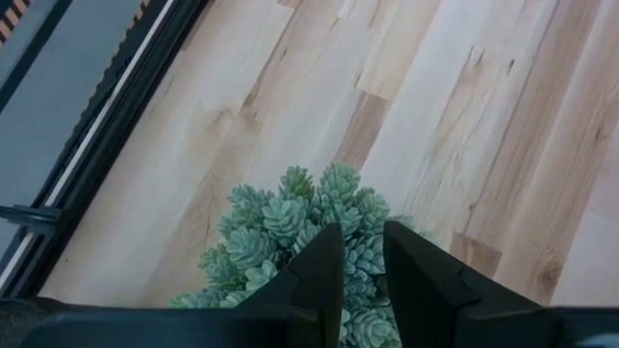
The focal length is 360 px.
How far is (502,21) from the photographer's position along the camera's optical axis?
31.9 centimetres

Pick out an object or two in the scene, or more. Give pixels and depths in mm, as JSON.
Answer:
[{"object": "small succulent", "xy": [293, 222], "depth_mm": 178}]

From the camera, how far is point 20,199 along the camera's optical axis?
1.47 m

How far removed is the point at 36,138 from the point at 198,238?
1.58 metres

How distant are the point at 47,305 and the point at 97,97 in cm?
20.8

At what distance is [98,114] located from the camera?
0.36 m

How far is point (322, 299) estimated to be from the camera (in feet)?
0.20

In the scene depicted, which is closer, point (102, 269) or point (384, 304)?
point (384, 304)

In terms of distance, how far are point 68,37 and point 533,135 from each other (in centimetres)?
189.6

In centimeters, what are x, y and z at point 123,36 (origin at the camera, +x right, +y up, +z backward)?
(-78.3, 57.9, -154.0)

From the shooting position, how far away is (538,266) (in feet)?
0.87

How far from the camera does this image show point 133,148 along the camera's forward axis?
0.36 meters

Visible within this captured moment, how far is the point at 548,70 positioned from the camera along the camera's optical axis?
299mm

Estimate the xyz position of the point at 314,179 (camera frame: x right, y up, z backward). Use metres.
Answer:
(0.005, -0.005, -0.318)

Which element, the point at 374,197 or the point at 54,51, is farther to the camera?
the point at 54,51

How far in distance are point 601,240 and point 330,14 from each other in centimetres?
31.0

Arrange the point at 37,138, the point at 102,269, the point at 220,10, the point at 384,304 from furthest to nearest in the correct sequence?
the point at 37,138
the point at 220,10
the point at 102,269
the point at 384,304

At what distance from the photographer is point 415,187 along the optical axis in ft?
0.98
